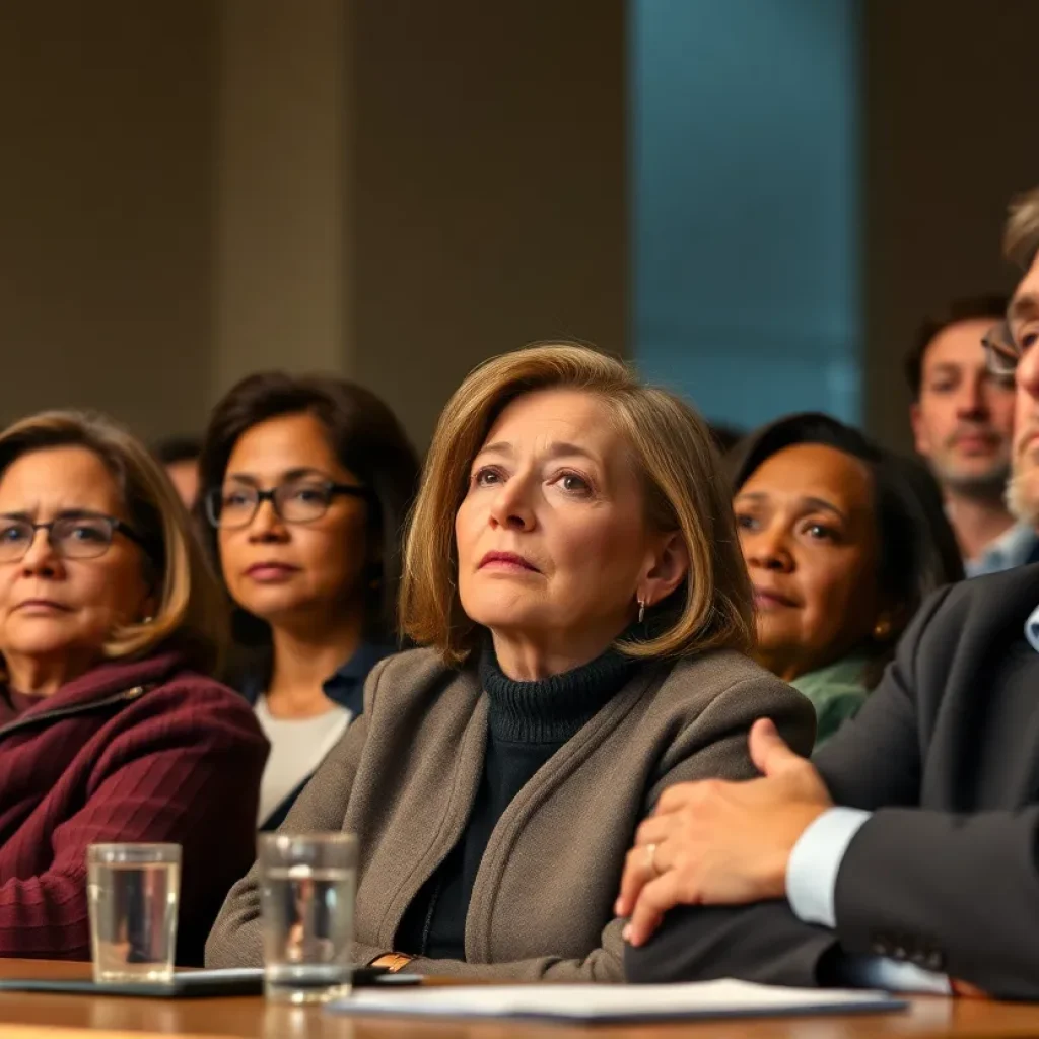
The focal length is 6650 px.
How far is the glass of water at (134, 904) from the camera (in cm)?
361.7
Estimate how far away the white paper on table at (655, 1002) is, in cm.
348.8
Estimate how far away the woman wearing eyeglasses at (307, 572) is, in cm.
459.2
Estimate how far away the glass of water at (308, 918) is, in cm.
353.8
